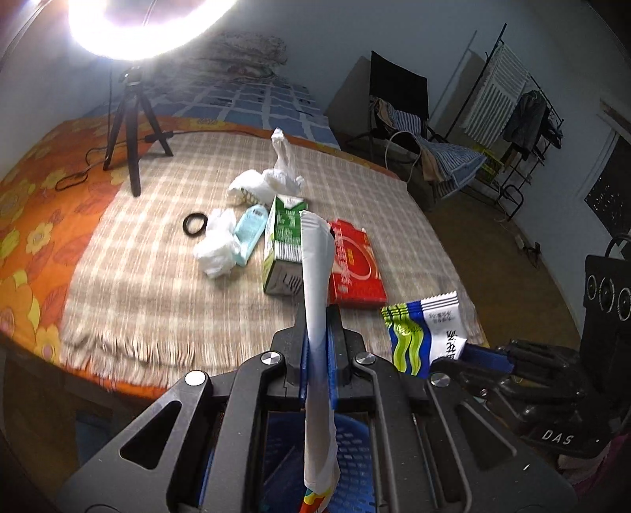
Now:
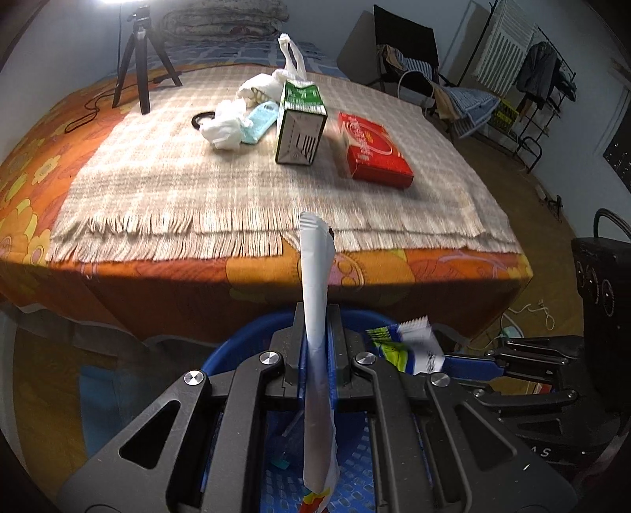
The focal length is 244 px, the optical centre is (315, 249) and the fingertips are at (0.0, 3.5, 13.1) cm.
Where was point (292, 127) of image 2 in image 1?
[280, 270]
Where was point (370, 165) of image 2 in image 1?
[348, 298]
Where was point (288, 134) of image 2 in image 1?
[276, 274]
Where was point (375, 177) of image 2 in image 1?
[351, 305]
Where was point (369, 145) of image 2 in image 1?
[349, 269]
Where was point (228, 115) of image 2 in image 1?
[219, 235]
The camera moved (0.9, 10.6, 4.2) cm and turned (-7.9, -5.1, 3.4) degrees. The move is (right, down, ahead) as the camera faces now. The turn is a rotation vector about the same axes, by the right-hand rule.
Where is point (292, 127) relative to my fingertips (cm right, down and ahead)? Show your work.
In image 1: (280, 270)
Lens distortion: too large to triangulate
Estimated depth ≈ 21.1 cm
Right of the camera ≈ -2.2 cm
Down from the camera ≈ -11.7 cm
Offset = (right, down, depth) − fingertips = (-2.2, -11.7, 21.1) − (0.0, 3.5, 13.1) = (-2.2, -15.2, 8.0) cm
Would the fingertips close on that exact spot? no
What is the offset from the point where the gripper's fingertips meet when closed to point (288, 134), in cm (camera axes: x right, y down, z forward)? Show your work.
In image 1: (276, 274)
Lens distortion: too large to triangulate
Estimated depth ≈ 21.7 cm
Right of the camera ≈ -2.6 cm
Down from the camera ≈ -11.2 cm
Offset = (right, down, depth) − fingertips = (-2.6, -11.2, 21.7) − (0.0, 3.5, 13.1) = (-2.6, -14.7, 8.6) cm
Would the fingertips close on that exact spot? no
